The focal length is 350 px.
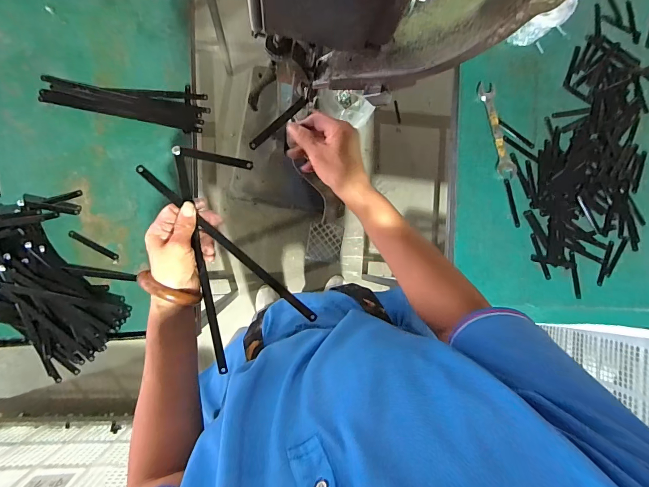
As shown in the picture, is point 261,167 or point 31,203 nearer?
point 31,203

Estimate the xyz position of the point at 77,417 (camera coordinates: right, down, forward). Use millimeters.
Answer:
(-976, 689, 1381)

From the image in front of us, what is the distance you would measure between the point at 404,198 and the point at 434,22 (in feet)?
4.39

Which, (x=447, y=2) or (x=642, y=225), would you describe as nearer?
(x=447, y=2)

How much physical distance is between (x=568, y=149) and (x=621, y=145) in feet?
0.44

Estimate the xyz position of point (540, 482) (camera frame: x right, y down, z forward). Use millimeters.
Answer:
(129, 142, 207)

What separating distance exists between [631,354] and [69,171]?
1.66 meters

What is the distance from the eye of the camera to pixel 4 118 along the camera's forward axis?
0.69m

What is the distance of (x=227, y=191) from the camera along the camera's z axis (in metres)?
1.46

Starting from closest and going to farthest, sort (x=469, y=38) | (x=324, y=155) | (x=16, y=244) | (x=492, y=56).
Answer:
(x=469, y=38) → (x=324, y=155) → (x=16, y=244) → (x=492, y=56)

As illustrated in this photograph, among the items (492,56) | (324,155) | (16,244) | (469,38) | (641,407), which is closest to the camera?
(469,38)

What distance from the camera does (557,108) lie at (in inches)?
30.20

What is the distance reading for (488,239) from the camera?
0.72m

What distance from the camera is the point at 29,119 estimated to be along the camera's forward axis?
2.257ft

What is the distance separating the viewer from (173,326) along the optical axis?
0.42 m

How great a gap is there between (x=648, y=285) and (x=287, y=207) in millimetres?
1158

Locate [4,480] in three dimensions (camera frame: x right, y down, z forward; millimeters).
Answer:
(-898, 664, 979)

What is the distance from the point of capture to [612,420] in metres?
0.24

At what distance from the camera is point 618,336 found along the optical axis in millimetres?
1211

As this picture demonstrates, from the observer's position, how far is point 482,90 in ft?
2.44

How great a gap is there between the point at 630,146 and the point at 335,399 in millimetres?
914

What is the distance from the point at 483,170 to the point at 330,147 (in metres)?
0.45
